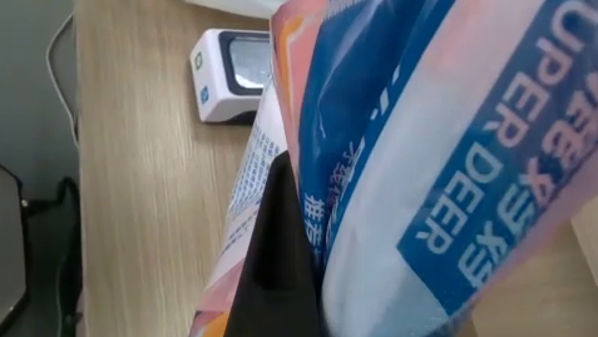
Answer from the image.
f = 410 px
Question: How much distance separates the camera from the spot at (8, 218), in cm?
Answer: 77.4 centimeters from the camera.

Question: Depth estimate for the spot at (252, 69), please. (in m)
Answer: Close to 0.458 meters.

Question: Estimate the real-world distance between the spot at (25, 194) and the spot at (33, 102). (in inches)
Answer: About 10.6 inches apart.

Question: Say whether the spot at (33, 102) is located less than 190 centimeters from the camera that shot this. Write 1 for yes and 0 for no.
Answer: 1

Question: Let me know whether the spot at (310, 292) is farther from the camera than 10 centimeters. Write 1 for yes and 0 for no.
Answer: 0

